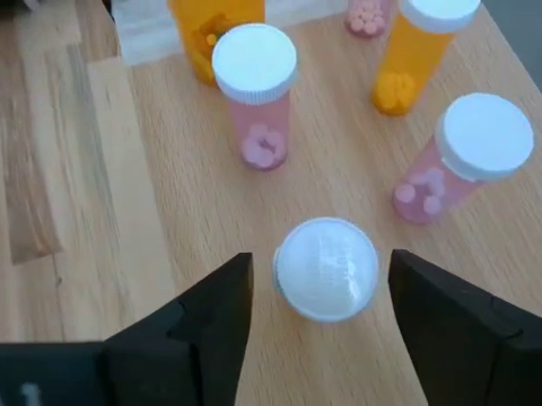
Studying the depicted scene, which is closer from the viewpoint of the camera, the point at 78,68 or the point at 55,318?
the point at 55,318

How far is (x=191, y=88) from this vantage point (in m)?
0.183

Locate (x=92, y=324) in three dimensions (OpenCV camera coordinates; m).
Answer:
(-0.139, 0.094, 0.289)

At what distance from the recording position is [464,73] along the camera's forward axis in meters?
0.182

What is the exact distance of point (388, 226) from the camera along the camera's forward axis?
0.157 m

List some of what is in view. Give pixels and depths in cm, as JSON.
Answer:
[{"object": "white-capped bottle", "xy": [325, 268], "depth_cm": 9.0}]

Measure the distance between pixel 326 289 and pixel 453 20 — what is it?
10.0 cm

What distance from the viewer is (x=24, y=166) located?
336 mm

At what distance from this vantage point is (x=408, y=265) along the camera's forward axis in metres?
0.090

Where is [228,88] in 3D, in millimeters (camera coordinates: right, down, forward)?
(-13, -35, 114)

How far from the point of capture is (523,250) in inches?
5.95

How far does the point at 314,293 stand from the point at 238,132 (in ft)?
0.259

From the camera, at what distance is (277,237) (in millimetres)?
157

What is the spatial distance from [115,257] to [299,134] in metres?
0.209

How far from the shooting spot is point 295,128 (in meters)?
0.174

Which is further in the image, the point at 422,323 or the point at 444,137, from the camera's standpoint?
the point at 444,137

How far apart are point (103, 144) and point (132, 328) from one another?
316 millimetres

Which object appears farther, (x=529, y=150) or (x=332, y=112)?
(x=332, y=112)
